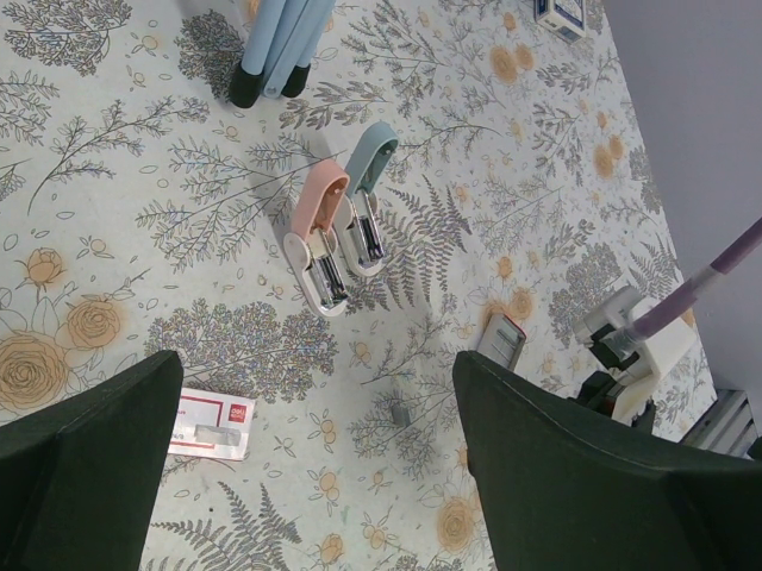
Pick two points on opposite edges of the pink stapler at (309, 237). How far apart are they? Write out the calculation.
Real span ≈ 3.5 cm
Opposite edges: (285, 237), (336, 238)
Span in the image = √((336 − 285)² + (238 − 237)²) = 51 px
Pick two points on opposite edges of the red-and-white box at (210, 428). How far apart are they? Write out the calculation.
Real span ≈ 3.6 cm
Opposite edges: (206, 457), (217, 394)
Span in the image = √((217 − 206)² + (457 − 394)²) = 64 px
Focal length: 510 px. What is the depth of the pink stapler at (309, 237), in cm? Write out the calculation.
Depth = focal length × real span / span in the image = 510 × 3.5 / 51 = 35.0 cm
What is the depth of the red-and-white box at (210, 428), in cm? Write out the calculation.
Depth = focal length × real span / span in the image = 510 × 3.6 / 64 = 28.7 cm
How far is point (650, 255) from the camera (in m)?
0.63
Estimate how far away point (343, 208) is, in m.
0.36
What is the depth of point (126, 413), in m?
0.11
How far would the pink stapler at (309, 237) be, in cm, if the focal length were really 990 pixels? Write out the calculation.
Depth = focal length × real span / span in the image = 990 × 3.5 / 51 = 67.9 cm
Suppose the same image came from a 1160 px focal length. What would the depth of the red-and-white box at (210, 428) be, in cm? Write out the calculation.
Depth = focal length × real span / span in the image = 1160 × 3.6 / 64 = 65.2 cm
